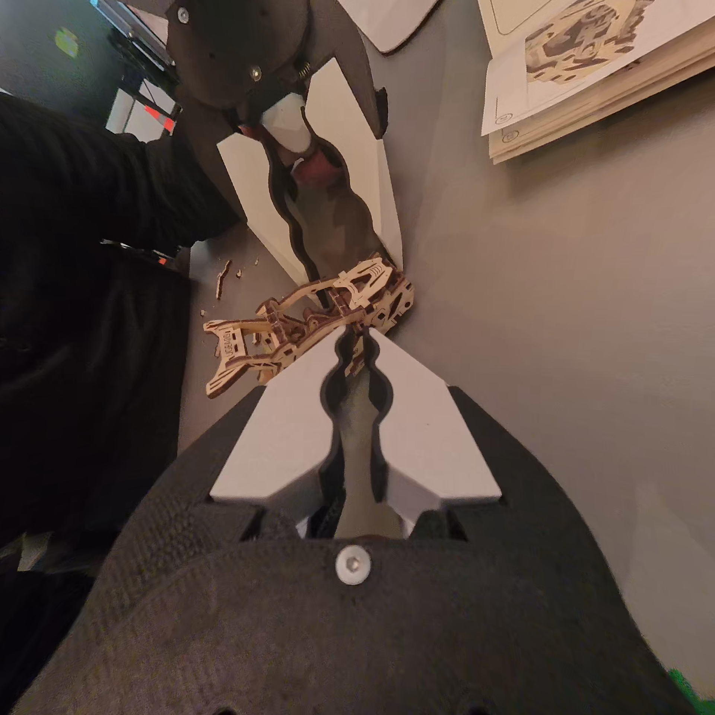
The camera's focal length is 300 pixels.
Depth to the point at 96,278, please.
0.309 m
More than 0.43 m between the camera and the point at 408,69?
no
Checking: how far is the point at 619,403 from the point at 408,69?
0.264 m
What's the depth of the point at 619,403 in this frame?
0.098 m
